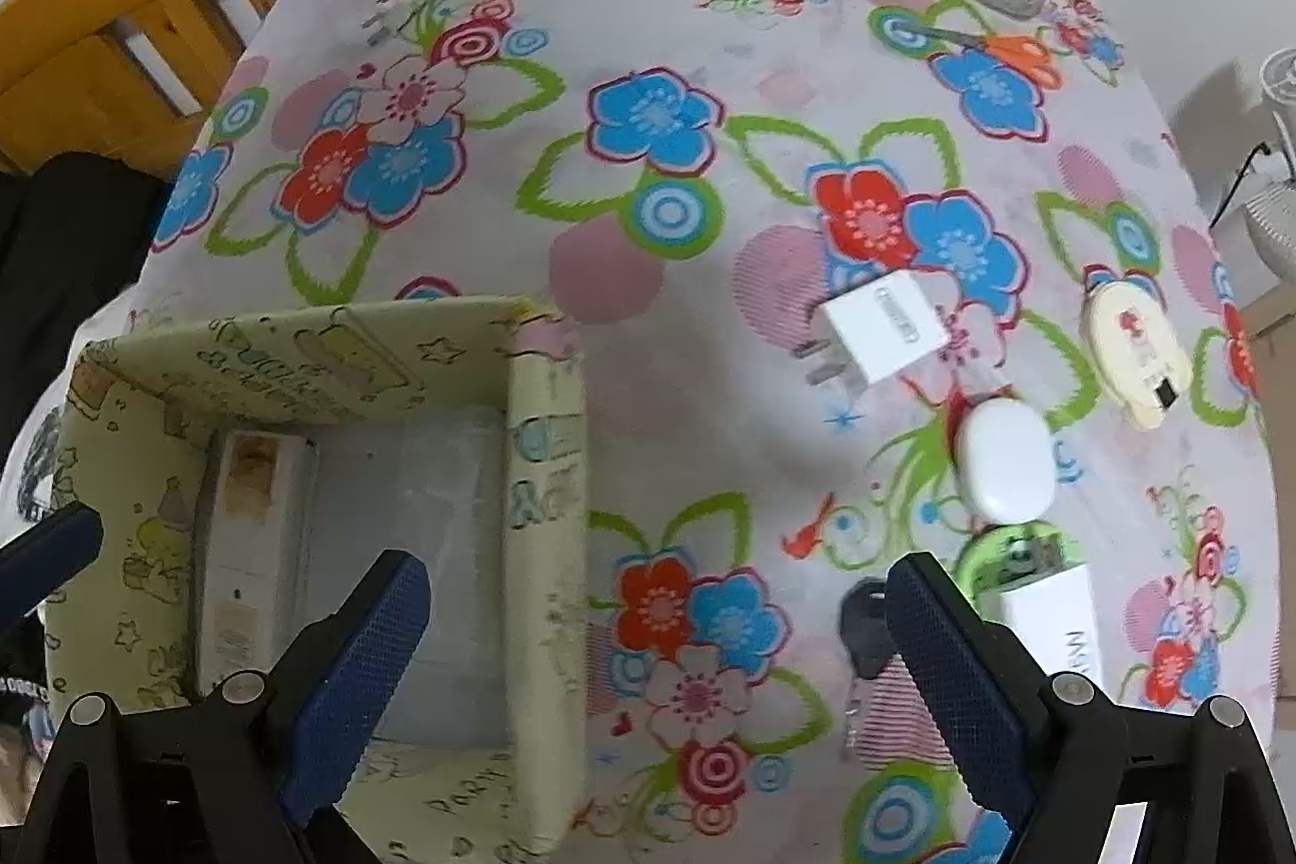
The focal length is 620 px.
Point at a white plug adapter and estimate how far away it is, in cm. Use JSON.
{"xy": [880, 335], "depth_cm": 23.9}
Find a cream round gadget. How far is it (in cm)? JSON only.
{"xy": [1137, 346], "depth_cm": 25.3}
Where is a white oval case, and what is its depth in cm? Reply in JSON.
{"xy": [1007, 461], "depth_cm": 23.0}
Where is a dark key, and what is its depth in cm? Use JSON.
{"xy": [864, 631], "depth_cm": 22.5}
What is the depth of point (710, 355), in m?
0.26
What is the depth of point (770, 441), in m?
0.25
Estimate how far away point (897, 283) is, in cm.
24.7
